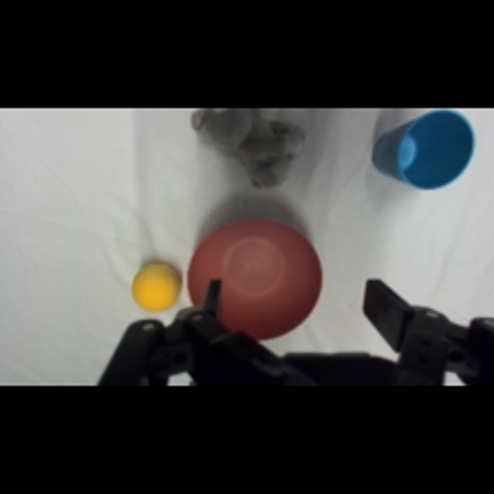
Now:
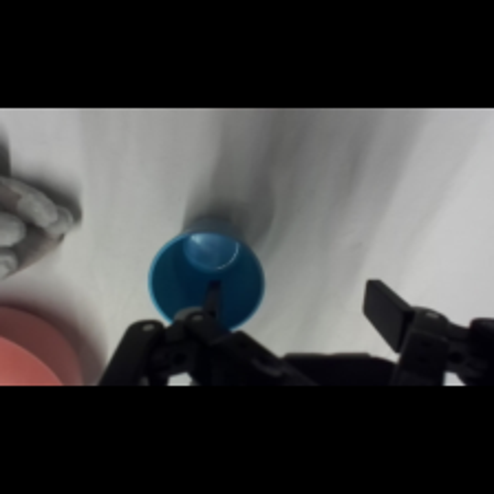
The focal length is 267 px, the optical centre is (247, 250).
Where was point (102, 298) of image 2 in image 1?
[311, 209]
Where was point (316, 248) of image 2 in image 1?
hidden
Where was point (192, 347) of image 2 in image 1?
on the gripper
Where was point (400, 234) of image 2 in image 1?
out of view
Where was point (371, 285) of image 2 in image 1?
on the gripper
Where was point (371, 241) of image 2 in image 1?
out of view
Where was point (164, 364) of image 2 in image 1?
on the gripper
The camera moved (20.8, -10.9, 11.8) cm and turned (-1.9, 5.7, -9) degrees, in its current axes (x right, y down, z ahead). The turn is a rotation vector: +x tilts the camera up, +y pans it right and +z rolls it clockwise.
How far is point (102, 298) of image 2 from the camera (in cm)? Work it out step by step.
Same point in image 1: (311, 209)
Lens distortion: small
Corrected for the turn = (311, 209) rotated by (1.9, -5.7, 9) degrees = (290, 209)
Parallax in x = 290 - 102 = 188 px
Pixels from centre = 290 - 247 = 43 px
Depth = (focal length * move right - pixels from centre * move ahead) / parallax = (267 * 20.8 - 43 * 11.8) / 188 = (5553.6 - 507.4) / 188 = 5046.2 / 188 = 26.8 cm
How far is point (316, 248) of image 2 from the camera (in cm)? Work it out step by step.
Same point in image 1: hidden, so can't triangulate
Estimated depth: about 26.3 cm
